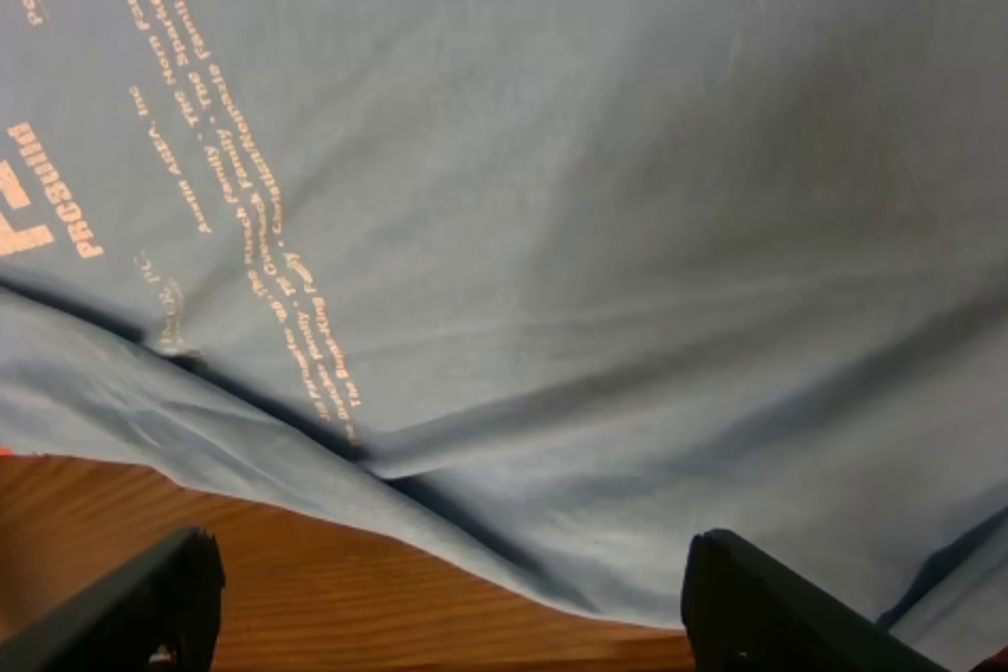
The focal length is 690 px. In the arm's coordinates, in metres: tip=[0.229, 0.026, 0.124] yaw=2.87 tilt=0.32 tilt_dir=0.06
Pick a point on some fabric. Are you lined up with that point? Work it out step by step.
Fabric: at (549, 249)
Where the gripper would land: (589, 210)
Error right in the picture: about -0.011 m
Error up in the picture: about -0.014 m
Picture right, in the arm's axes = (cos(yaw), sin(yaw)) = (cos(2.87), sin(2.87)) = (-0.963, 0.268)
Picture up, in the arm's axes = (-sin(yaw), cos(yaw)) = (-0.268, -0.963)
Move = error right * picture right + error up * picture up = -0.011 * (-0.963, 0.268) + (-0.014) * (-0.268, -0.963) = (0.014, 0.011) m
Goal = tip + move = (0.229, 0.026) + (0.014, 0.011) = (0.243, 0.037) m
Length of the move = sqrt(0.014^2 + 0.011^2) = 0.018 m
Lined up (within 0.02 m)? 0.018 < 0.02, so yes
